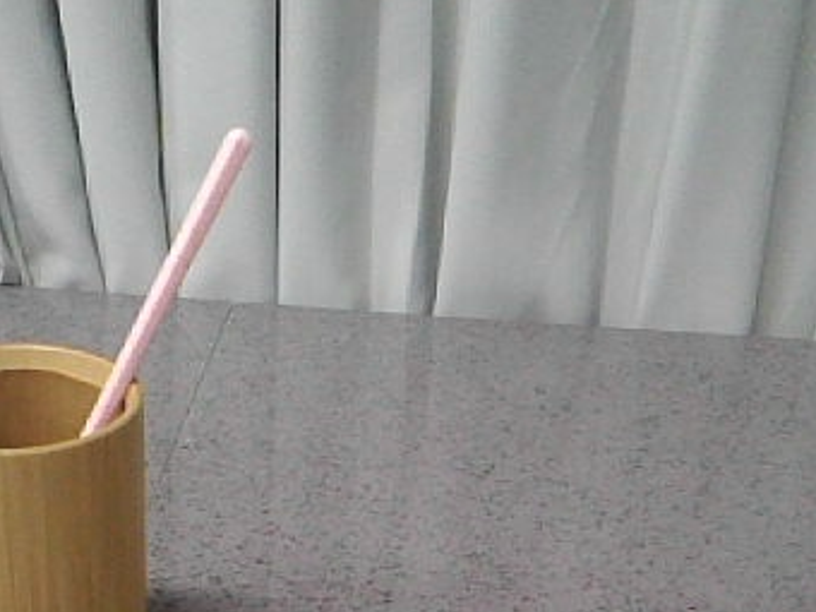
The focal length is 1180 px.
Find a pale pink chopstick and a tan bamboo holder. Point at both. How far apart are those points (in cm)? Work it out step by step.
Pale pink chopstick: pixel (236, 142), depth ≈ 37.7 cm
Tan bamboo holder: pixel (22, 514), depth ≈ 36.7 cm
Gap across the image ≈ 13.5 cm
Depth gap = 37.7 - 36.7 = 1.0 cm
Distance = √(gap across the image² + depth gap²) = √(13.5² + 1.0²) = 13.5 cm
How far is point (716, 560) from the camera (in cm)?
56.0
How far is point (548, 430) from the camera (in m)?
0.670
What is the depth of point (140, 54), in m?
0.751
